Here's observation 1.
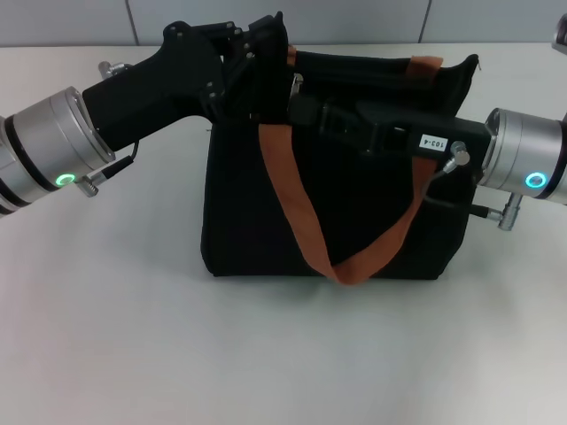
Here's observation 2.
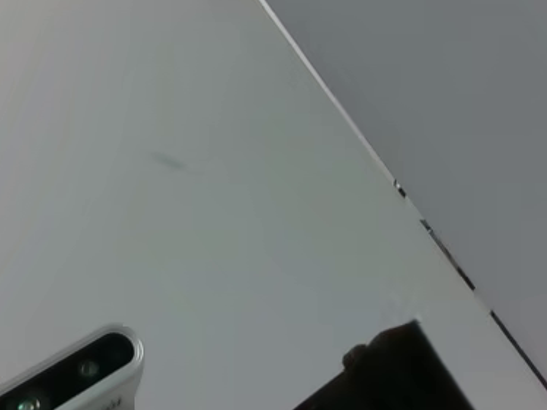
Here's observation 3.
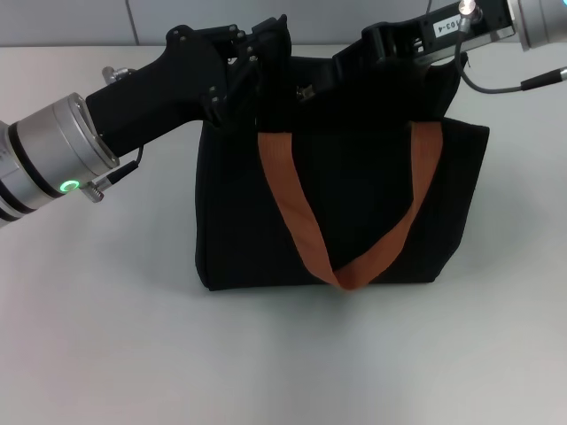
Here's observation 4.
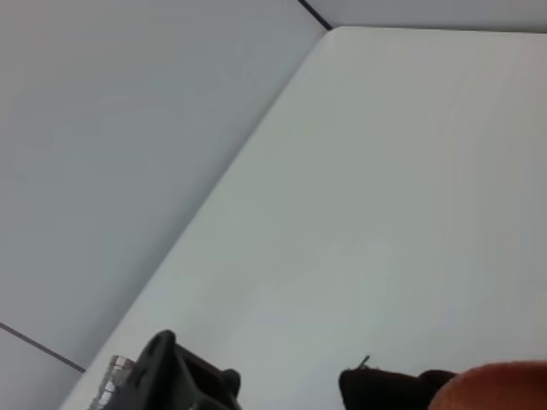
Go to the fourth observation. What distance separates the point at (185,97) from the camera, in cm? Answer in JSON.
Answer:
{"result_cm": 84.8}
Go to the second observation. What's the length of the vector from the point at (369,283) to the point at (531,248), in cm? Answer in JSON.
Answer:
{"result_cm": 16.9}
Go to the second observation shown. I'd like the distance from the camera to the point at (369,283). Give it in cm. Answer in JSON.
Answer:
{"result_cm": 87.3}
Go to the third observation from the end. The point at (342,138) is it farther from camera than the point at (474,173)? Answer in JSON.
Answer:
{"result": true}
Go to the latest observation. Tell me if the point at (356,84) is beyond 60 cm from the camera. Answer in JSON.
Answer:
{"result": true}
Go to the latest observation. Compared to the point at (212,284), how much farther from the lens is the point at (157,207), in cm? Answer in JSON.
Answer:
{"result_cm": 11.7}
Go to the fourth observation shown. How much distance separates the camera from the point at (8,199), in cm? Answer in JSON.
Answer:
{"result_cm": 78.9}
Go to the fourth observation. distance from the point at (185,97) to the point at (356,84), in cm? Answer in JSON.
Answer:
{"result_cm": 17.3}
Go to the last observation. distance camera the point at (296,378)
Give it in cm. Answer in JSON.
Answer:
{"result_cm": 60.6}
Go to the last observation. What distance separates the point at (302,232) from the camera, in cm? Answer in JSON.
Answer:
{"result_cm": 69.9}
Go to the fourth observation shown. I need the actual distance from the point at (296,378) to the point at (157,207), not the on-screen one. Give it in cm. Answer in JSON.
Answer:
{"result_cm": 31.1}
